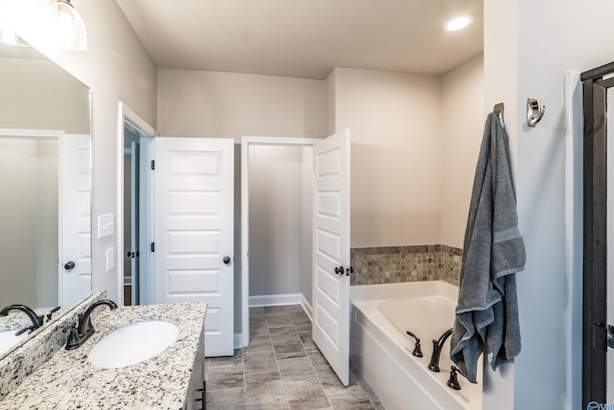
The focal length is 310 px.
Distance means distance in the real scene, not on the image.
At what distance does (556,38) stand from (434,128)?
6.20 feet

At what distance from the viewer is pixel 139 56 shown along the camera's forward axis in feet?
7.88

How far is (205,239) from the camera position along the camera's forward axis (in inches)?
113

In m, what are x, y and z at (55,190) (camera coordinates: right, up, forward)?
(-1.02, 0.06, 1.27)

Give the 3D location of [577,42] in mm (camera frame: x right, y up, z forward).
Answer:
(1046, 627, 1177)

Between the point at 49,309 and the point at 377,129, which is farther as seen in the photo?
the point at 377,129

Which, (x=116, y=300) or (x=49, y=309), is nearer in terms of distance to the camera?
(x=49, y=309)

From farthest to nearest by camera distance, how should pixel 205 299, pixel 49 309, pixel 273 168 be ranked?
pixel 273 168
pixel 205 299
pixel 49 309

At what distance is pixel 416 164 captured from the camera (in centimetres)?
299

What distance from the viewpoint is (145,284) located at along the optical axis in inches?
111

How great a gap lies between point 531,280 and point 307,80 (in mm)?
2676

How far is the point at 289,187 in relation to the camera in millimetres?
4434

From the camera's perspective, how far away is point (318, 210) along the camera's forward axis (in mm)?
2969

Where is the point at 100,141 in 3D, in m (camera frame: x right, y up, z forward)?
(-1.13, 0.35, 1.72)

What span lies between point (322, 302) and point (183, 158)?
1.82 m

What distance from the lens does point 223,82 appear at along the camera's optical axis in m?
3.02

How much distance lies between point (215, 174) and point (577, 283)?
2.60m

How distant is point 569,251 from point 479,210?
393mm

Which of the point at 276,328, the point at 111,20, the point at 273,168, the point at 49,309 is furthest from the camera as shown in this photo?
the point at 273,168

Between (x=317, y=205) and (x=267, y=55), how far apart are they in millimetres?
1388

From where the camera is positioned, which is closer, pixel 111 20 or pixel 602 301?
pixel 602 301

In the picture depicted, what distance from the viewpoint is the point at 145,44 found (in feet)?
8.11

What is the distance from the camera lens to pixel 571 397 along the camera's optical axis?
117 cm
